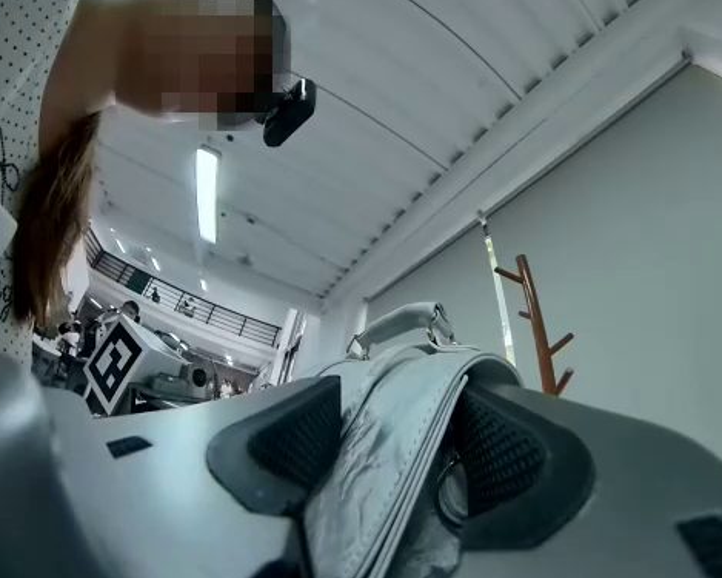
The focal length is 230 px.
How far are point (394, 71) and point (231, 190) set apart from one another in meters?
1.67

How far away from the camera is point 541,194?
1.02 meters

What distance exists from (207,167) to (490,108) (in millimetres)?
1909

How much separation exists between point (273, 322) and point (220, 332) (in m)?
1.41

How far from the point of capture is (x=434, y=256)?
5.844 feet

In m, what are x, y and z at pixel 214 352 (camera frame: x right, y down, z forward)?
(-3.974, 1.755, 5.925)

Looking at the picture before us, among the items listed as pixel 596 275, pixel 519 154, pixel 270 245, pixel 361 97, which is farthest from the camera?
pixel 270 245

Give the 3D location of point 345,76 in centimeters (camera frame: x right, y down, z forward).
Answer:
(-13.4, -123.5, 105.5)

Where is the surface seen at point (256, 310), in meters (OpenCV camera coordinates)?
(-2.604, 0.562, 5.701)

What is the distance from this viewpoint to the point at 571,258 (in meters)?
0.80

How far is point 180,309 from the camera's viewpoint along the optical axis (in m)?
5.41

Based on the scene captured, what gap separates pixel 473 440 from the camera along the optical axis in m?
0.08

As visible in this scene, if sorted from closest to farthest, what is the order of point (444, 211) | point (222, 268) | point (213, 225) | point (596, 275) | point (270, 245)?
point (596, 275), point (444, 211), point (213, 225), point (270, 245), point (222, 268)

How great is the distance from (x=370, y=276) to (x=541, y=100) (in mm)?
2049

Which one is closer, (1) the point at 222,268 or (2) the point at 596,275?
(2) the point at 596,275

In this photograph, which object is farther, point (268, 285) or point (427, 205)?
point (268, 285)

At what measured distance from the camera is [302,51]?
946mm

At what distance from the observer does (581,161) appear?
2.619 ft

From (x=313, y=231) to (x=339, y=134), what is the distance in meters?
1.03

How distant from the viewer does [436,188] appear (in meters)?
1.56

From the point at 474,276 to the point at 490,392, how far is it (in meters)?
1.43

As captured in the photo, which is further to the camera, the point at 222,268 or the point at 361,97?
the point at 222,268

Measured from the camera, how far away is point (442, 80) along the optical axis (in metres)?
0.98
